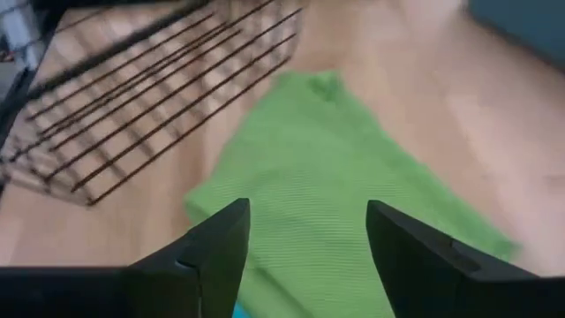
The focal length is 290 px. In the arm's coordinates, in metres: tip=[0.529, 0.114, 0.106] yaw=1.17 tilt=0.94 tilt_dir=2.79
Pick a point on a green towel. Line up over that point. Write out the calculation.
Green towel: pixel (312, 160)
Spot straight below the gripper: (311, 260)
Error right in the image ~ 0.004 m
Error up in the image ~ 0.069 m
Image right, in the arm's axes = (cos(yaw), sin(yaw)) = (cos(1.17), sin(1.17)) = (0.390, 0.921)
Image up, in the arm's axes = (-sin(yaw), cos(yaw)) = (-0.921, 0.390)
Move = error right * image right + error up * image up = 0.004 * (0.390, 0.921) + 0.069 * (-0.921, 0.390) = (-0.062, 0.031) m
Target = tip + move = (0.529, 0.114) + (-0.062, 0.031) = (0.467, 0.145) m
Length of the move = sqrt((-0.062)**2 + 0.031**2) = 0.069 m
Lined up already (within 0.02 m)? 0.069 >= 0.02, so no
